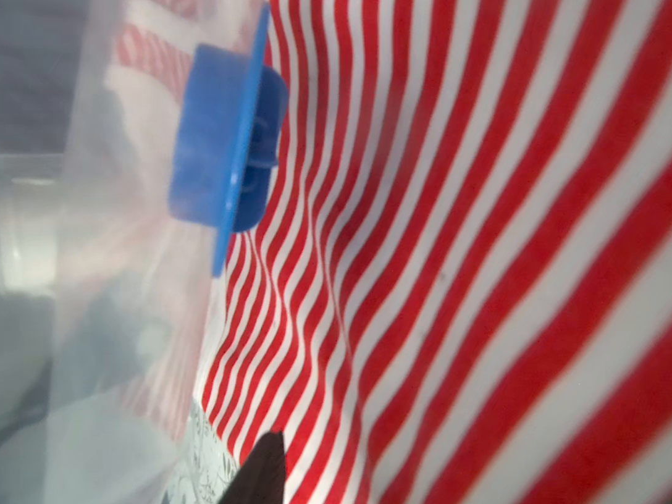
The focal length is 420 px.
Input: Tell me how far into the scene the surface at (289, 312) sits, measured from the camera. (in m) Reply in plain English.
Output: Looks like 0.143 meters.
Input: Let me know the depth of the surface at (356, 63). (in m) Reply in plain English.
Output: It's roughly 0.122 meters from the lens.
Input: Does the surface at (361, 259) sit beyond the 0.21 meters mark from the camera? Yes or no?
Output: No.
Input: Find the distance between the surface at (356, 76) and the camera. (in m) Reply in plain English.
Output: About 0.123 meters from the camera.
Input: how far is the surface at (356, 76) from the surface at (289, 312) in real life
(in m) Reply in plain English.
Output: Just about 0.075 meters.
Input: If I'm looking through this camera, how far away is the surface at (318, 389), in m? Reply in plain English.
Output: About 0.134 meters from the camera.
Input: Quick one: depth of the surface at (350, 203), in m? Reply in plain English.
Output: Its depth is about 0.131 meters.
